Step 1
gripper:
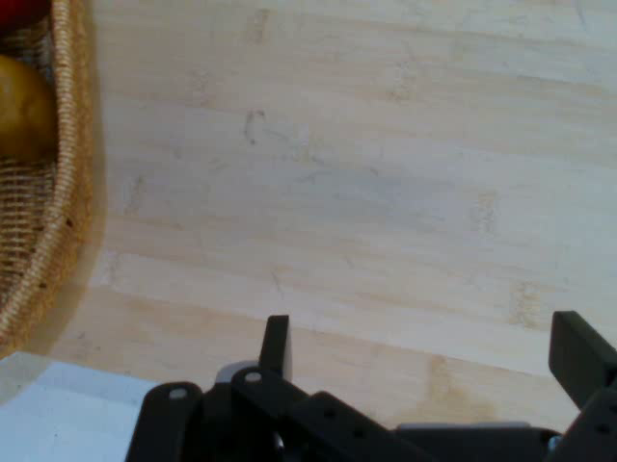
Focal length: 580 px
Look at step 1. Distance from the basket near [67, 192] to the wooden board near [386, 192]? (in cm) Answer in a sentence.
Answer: The distance from the wooden board near [386, 192] to the basket near [67, 192] is 17.2 cm.
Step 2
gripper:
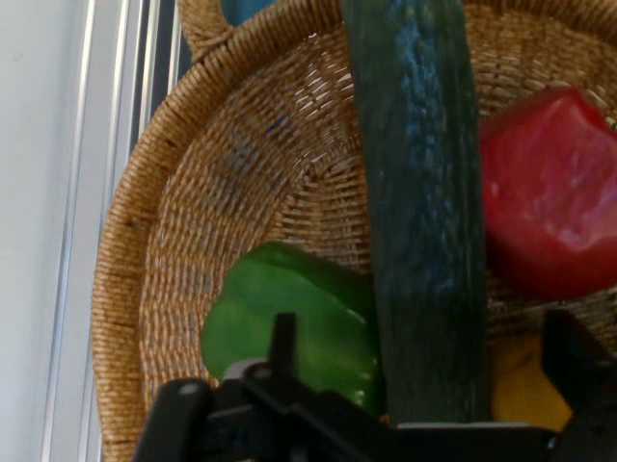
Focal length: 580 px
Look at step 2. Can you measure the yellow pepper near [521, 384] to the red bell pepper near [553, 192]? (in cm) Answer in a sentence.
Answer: Measured point to point, the yellow pepper near [521, 384] and the red bell pepper near [553, 192] are 6.8 cm apart.
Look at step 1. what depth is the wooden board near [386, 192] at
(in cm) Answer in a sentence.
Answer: Seen from the camera, the wooden board near [386, 192] lies at a depth of 34.2 cm.
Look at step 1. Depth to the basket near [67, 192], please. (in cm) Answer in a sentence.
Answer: The scene depth at the basket near [67, 192] is 29.1 cm.
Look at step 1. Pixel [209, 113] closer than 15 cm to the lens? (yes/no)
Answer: No
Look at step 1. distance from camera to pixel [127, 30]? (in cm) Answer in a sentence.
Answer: Looking through the camera, pixel [127, 30] is about 38.6 cm away.
